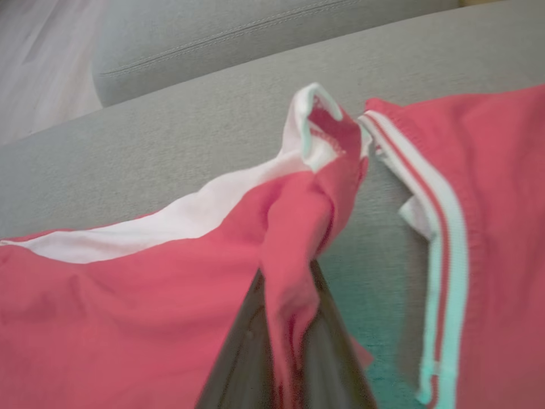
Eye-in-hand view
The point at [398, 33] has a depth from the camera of 23.9 cm.
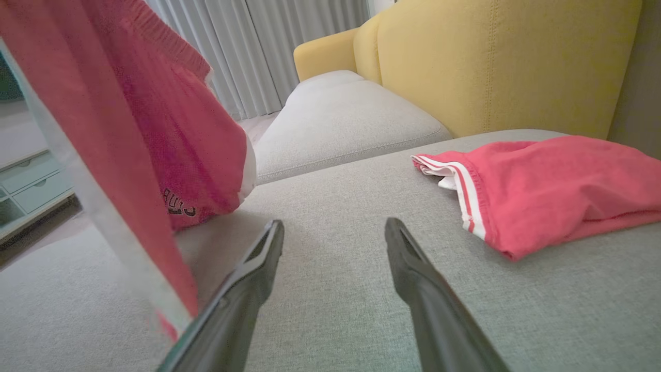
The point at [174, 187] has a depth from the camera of 27.1 cm.
